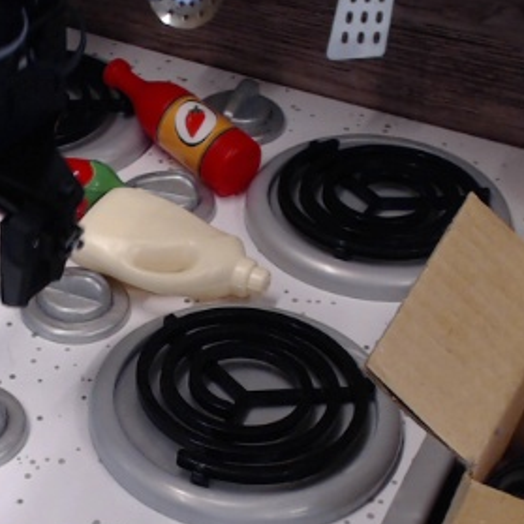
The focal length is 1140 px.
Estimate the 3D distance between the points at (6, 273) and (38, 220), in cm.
3.4
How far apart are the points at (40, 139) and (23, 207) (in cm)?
2.6
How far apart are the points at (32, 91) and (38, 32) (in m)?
0.023
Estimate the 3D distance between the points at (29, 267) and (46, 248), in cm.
1.0
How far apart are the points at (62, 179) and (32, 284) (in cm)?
5.9
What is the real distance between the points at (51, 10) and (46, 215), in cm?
7.0
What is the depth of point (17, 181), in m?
0.409
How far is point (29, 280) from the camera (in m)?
0.440
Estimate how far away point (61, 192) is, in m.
0.406
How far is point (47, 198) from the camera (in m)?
0.406
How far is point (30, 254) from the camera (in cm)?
42.6
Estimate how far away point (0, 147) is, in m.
0.416
